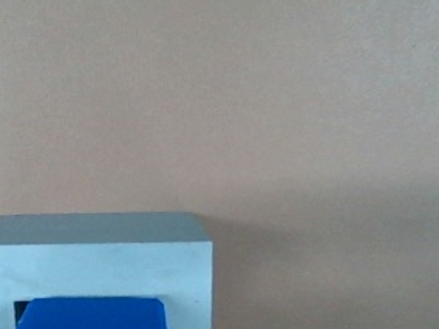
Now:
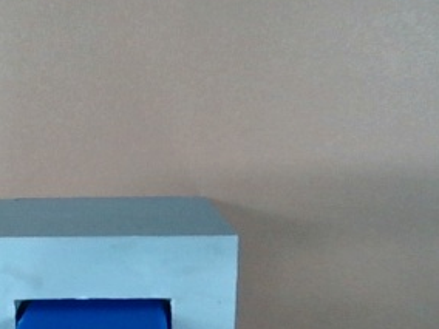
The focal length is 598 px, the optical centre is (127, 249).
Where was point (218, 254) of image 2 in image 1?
[196, 257]
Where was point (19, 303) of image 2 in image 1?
[18, 304]
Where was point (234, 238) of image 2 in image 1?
[209, 244]
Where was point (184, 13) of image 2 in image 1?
[163, 45]
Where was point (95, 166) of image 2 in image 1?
[86, 185]
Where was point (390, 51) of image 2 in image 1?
[351, 74]
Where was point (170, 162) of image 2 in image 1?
[155, 181]
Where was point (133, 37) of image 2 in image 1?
[118, 69]
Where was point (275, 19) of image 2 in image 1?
[246, 49]
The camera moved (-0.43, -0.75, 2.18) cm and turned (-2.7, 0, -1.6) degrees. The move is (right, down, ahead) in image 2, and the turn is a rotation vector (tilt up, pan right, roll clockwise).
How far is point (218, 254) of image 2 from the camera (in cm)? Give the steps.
Match in image 1: (196, 257)
Lens distortion: small
Corrected for the turn = (196, 257) rotated by (2.7, 0, 1.6) degrees = (196, 231)
Parallax in y = 231 - 254 = -23 px
Pixels from centre = 231 - 249 = -18 px
Depth = (focal length × move down - pixels from centre × move ahead) / parallax = (598 × (-0.75) - (-18) × 2.18) / (-23) = (-448.5 - (-39.24)) / (-23) = -409.26 / (-23) = 17.8 cm
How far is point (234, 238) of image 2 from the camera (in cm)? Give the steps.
Match in image 1: (209, 244)
Lens distortion: small
Corrected for the turn = (209, 244) rotated by (2.7, 0, 1.6) degrees = (210, 218)
Parallax in x = 210 - 234 = -24 px
Pixels from centre = 210 - 127 = 83 px
Depth = (focal length × move right - pixels from centre × move ahead) / parallax = (598 × (-0.43) - 83 × 2.18) / (-24) = (-257.14 - 180.94) / (-24) = -438.08 / (-24) = 18.3 cm
